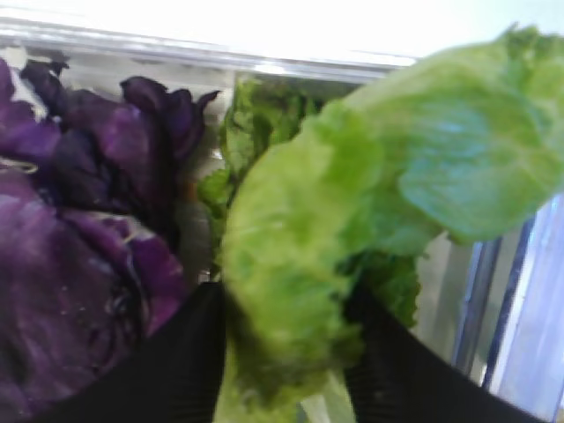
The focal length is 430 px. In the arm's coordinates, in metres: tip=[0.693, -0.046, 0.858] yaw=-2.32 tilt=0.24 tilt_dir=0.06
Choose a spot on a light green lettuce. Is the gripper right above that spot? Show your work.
Light green lettuce: pixel (300, 282)
Where the gripper would land: (283, 317)
Gap right in the picture: about 0.009 m
Gap up in the picture: about 0.023 m
Picture right, in the arm's axes = (cos(yaw), sin(yaw)) = (cos(-2.32), sin(-2.32)) = (-0.681, -0.732)
Picture up, in the arm's axes = (-sin(yaw), cos(yaw)) = (0.732, -0.681)
Move = gap right * picture right + gap up * picture up = 0.009 * (-0.681, -0.732) + 0.023 * (0.732, -0.681) = (0.011, -0.022) m
Goal = tip + move = (0.693, -0.046) + (0.011, -0.022) = (0.704, -0.068) m
Distance to move = sqrt(0.011^2 + (-0.022)^2) = 0.025 m
Lined up (within 0.02 m)? 0.025 >= 0.02, so no
